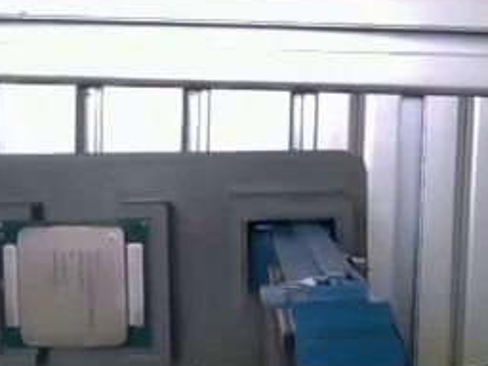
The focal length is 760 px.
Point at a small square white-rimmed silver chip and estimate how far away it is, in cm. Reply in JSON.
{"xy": [69, 265], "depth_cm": 25.8}
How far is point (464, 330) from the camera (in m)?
0.28
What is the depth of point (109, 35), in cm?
27.7
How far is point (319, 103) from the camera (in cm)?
27.8
